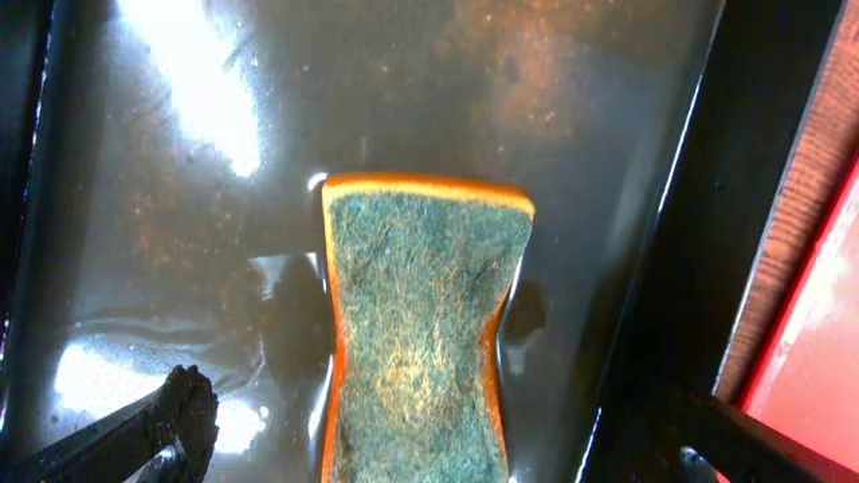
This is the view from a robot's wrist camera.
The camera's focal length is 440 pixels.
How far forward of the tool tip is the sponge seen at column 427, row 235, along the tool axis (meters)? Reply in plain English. The fingertips would draw level with the sponge seen at column 427, row 235 after a forward move of 0.028 meters.
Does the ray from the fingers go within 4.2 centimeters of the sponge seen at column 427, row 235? Yes
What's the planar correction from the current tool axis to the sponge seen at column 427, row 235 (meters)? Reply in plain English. In the end effector's frame, pointing the fingers straight at the sponge seen at column 427, row 235 calls for a shift of 0.001 meters to the left and 0.026 meters up.
